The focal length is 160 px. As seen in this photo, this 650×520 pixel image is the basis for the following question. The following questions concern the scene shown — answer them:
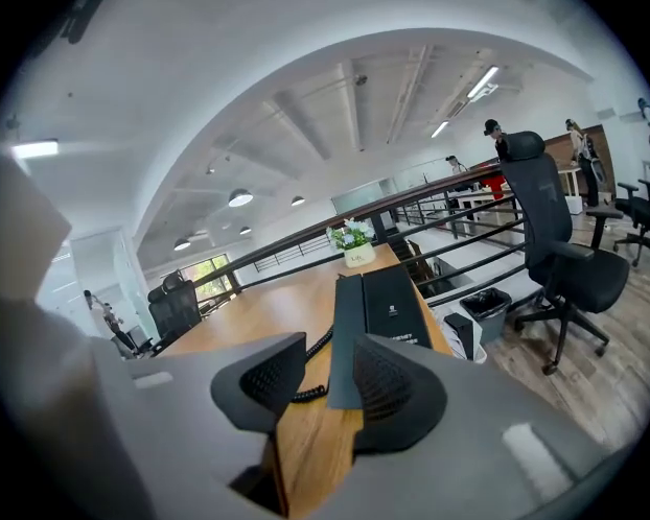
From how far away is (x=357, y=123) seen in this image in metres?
3.236

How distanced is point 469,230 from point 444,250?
5.255 ft

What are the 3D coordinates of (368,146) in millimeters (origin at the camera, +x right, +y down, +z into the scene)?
(1333, -3530, 4187)

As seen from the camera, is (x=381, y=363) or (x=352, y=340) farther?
(x=352, y=340)

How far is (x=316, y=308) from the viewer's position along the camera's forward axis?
42.3 centimetres

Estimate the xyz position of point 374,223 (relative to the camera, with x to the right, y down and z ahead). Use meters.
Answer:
(0.278, -0.202, 0.848)

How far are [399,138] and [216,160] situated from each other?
192.89 inches

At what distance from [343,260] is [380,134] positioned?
5074 millimetres

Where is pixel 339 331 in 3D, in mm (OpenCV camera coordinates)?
(19, 96, 201)

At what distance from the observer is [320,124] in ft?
10.129

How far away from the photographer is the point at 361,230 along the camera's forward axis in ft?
1.792

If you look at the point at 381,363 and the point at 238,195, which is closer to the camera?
the point at 381,363

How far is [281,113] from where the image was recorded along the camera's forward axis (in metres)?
2.234

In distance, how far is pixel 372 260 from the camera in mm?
594

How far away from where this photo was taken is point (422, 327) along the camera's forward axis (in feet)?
0.499

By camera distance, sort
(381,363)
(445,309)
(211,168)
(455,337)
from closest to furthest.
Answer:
(381,363) → (455,337) → (445,309) → (211,168)

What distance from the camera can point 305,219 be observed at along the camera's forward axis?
5.906 metres

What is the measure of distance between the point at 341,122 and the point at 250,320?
4.612 meters

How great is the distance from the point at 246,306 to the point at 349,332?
630 millimetres

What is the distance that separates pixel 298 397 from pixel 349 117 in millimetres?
4582

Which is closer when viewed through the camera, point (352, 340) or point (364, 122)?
point (352, 340)

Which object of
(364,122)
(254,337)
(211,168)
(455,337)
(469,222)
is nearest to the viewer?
(254,337)

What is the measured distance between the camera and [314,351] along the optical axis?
0.254 m
